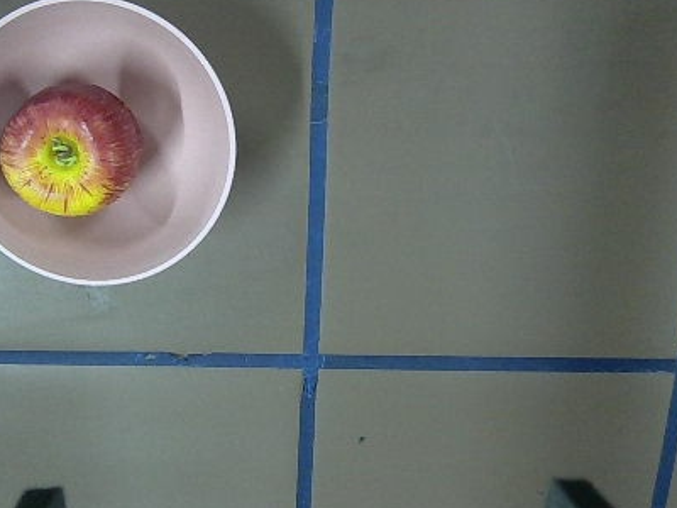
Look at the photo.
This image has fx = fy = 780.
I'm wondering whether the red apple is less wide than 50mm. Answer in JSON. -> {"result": false}
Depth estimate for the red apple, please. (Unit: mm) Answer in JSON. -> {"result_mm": 399}
